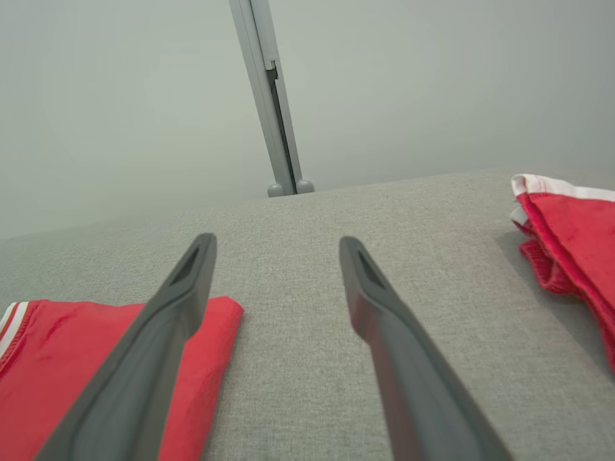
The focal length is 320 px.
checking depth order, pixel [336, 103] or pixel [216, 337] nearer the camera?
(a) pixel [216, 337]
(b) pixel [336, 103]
a
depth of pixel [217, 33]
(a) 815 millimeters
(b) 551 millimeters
b
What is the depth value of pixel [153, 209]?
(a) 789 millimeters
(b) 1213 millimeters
a
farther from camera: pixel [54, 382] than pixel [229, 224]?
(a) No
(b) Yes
a
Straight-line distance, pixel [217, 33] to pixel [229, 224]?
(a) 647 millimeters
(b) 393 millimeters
b
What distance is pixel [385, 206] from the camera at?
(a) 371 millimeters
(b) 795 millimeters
a
